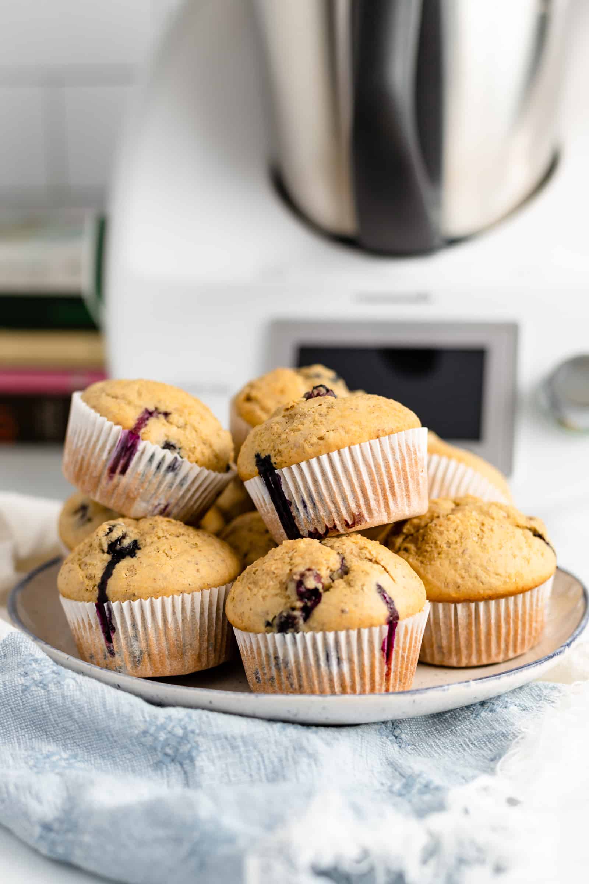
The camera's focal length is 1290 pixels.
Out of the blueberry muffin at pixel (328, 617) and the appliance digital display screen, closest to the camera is the blueberry muffin.
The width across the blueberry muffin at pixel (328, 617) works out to 7.1 centimeters.
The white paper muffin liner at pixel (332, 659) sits 45.5 centimeters from the camera.
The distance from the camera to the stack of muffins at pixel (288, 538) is 50.2 centimeters.
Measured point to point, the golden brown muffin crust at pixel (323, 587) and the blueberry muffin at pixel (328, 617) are 1.2 centimeters apart.
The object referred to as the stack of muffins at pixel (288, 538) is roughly 18.9 centimeters long.
